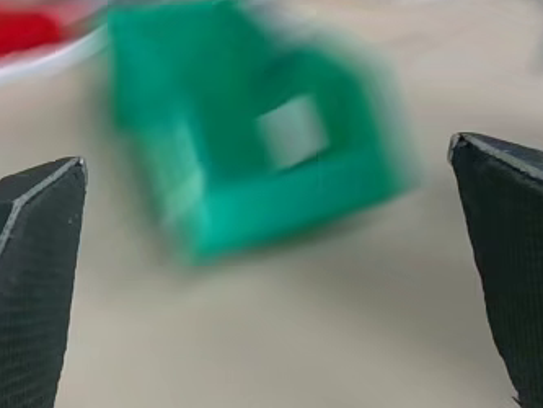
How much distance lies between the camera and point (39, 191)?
0.079m

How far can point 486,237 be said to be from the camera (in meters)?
0.092

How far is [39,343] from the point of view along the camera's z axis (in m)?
0.071

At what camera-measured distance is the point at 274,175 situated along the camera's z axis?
0.295 meters

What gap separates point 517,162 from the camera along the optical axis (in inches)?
3.41

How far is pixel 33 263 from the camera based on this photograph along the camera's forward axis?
7.2 centimetres

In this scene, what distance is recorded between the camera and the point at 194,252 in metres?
0.281

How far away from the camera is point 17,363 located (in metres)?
0.067
